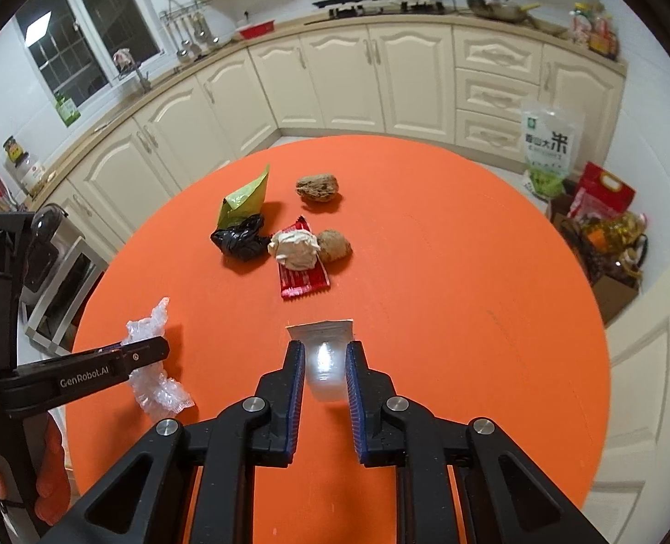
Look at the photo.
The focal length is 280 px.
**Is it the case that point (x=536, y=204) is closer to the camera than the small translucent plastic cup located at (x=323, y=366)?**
No.

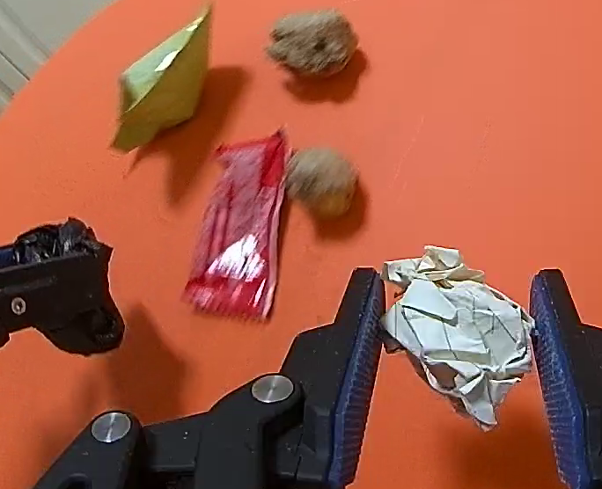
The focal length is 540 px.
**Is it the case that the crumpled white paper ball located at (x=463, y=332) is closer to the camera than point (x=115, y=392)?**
Yes.

